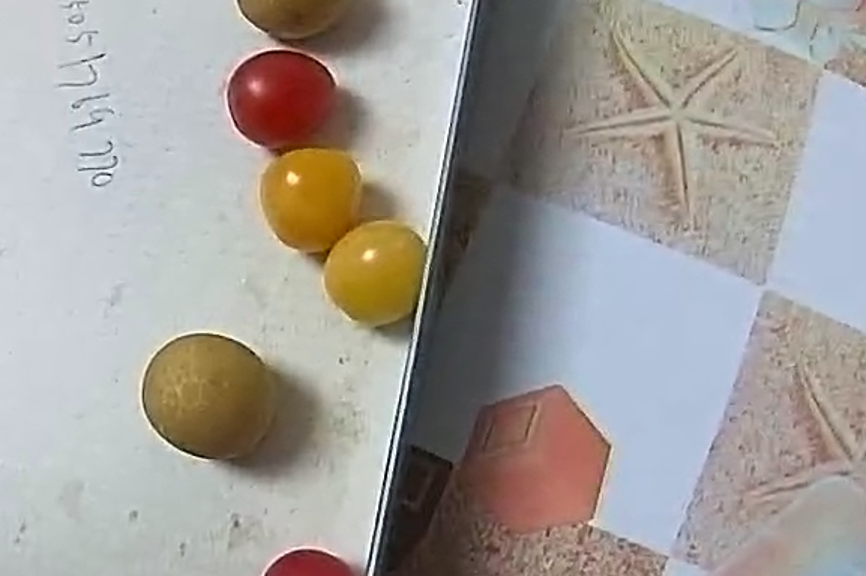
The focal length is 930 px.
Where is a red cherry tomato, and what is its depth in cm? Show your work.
Location: (278, 93)
Endpoints: (255, 143), (301, 51)
Apparent span = sqrt((301 - 255)**2 + (143 - 51)**2) = 103 px
Physical span ~ 2.3 cm
Distance from the camera = focal length * physical span / apparent span = 930 * 2.3 / 103 = 20.8 cm
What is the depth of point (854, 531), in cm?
18.4
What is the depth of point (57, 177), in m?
0.21
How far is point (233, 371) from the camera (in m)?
0.18
